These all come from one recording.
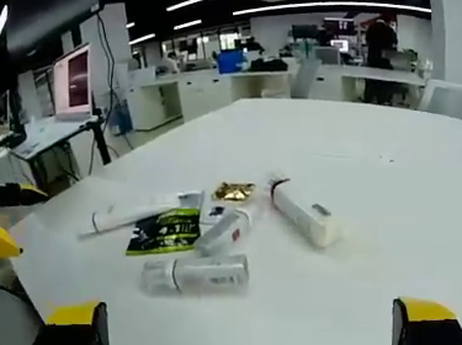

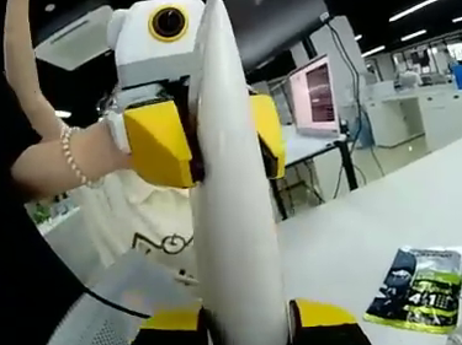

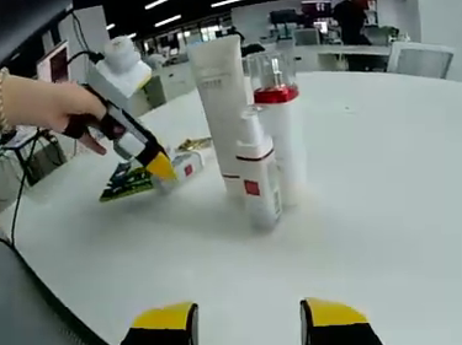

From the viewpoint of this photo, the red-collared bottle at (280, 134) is 24.0 cm away.
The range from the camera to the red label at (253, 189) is 23.8 cm.
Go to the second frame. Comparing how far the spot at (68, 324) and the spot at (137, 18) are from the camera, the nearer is the spot at (137, 18).
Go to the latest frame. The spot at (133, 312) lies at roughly 19.8 cm from the camera.
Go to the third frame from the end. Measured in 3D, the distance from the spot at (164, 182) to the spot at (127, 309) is 32.1 cm.
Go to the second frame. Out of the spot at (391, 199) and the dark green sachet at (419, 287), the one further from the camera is the spot at (391, 199).
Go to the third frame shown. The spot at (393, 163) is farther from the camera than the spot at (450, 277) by 16.9 cm.
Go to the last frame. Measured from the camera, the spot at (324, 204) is 27.7 cm away.
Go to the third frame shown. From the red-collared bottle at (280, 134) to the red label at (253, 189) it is 5.8 cm.
